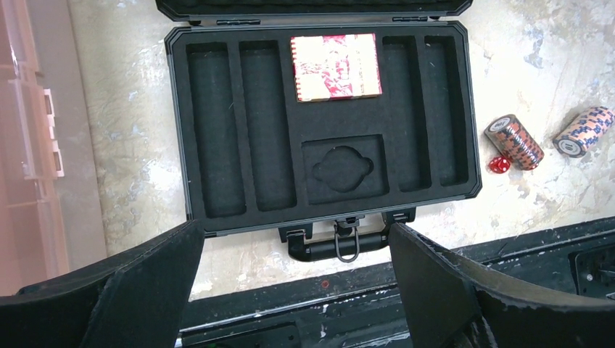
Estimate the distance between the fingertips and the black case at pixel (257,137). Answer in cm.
20.7
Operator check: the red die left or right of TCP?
right
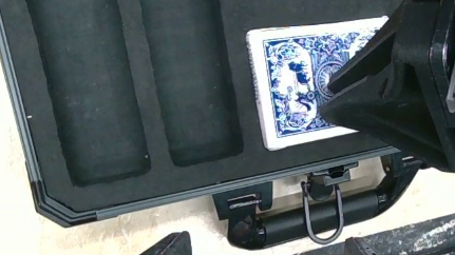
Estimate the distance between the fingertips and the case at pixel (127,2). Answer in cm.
15.3
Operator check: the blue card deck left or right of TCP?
right
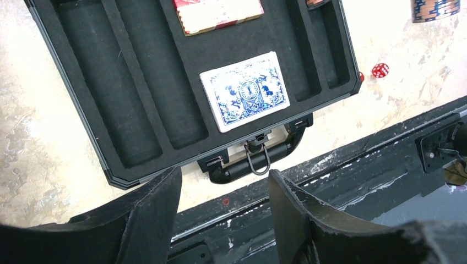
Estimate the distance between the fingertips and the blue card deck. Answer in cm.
13.9
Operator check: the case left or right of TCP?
left
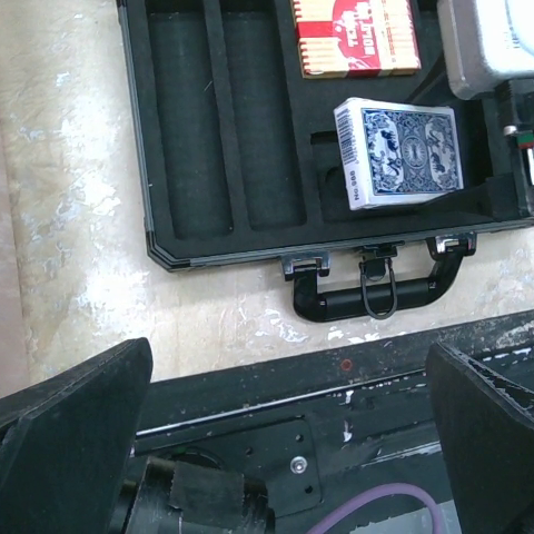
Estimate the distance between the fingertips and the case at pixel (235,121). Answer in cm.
25.4
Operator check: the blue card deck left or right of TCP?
right
